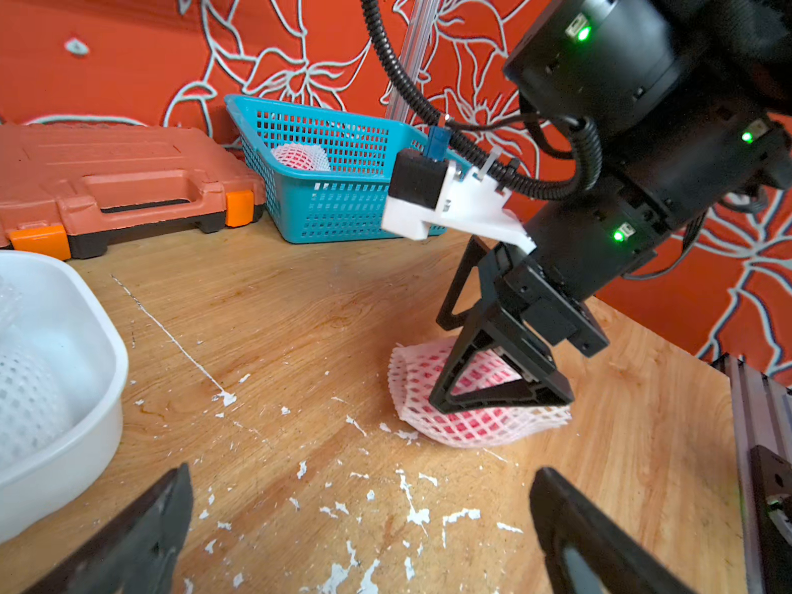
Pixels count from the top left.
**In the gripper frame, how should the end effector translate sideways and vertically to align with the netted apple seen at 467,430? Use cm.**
Aligning the claw with the netted apple seen at 467,430 in the tool frame takes 7.4 centimetres right and 10.4 centimetres down.

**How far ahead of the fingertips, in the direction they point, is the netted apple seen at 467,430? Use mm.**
Something like 113 millimetres.

